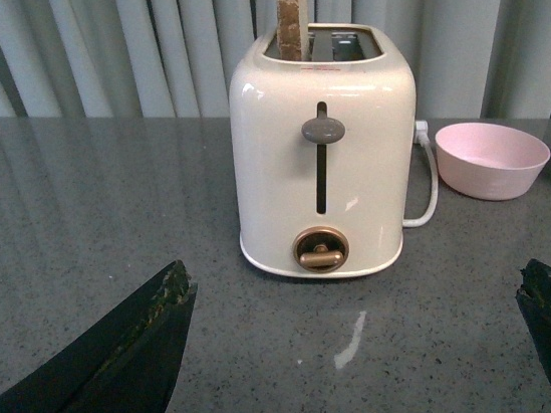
**what depth is the cream toaster at column 323, row 150 at
Use mm.**
Around 234 mm.

**Which way is the cream toaster at column 323, row 150 from the fingertips, left or right, and how far (mm)?**
Left: 2 mm.

